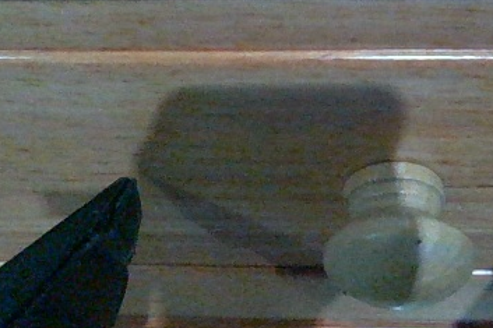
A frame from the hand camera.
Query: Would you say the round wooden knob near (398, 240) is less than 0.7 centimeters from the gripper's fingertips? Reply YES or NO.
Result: NO
